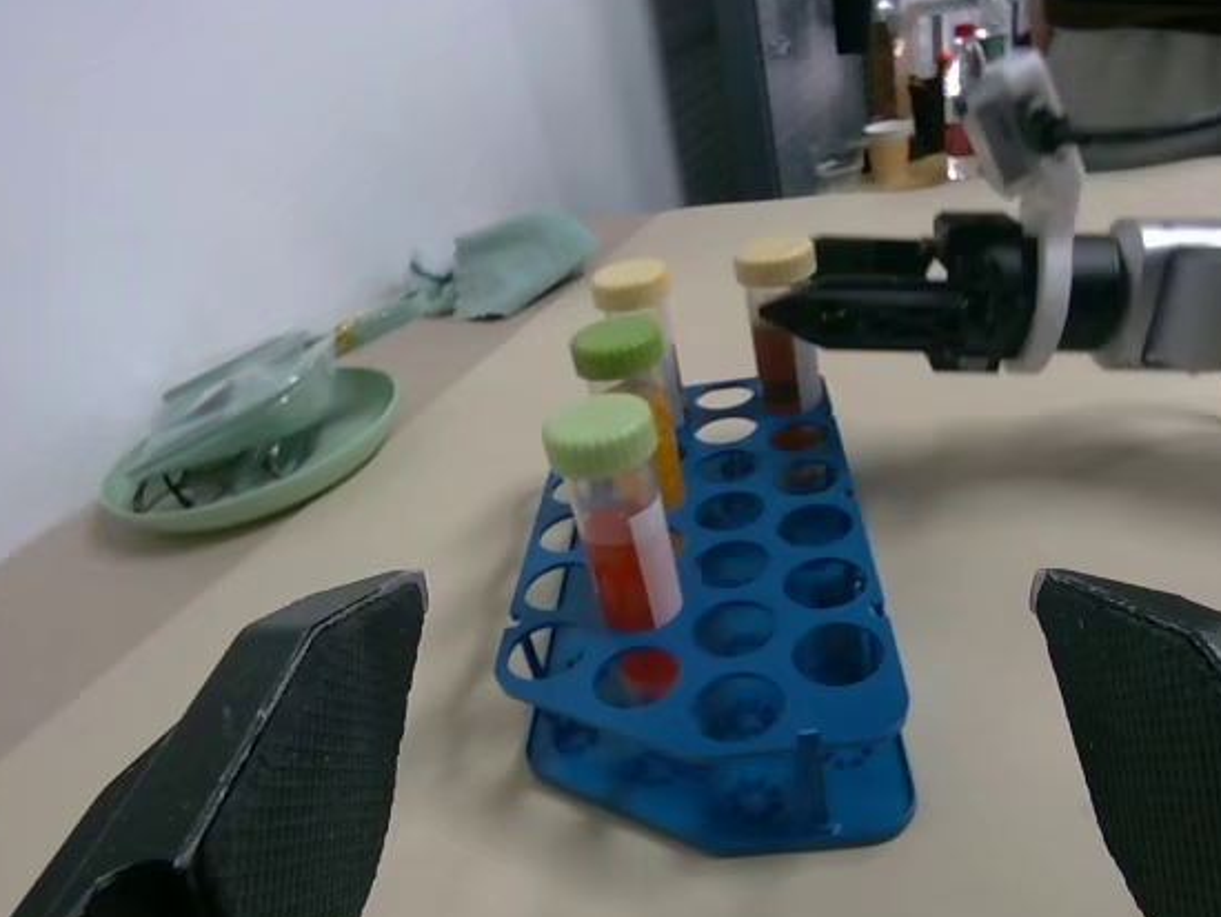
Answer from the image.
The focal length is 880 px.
I want to know how far the green cap seen at column 596, row 438 is from the camera. Report lengths in centimeters. Format: JSON
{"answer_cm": 25.2}
Check whether the width of the green cap seen at column 596, row 438 is under 5 centimetres. Format: JSON
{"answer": true}
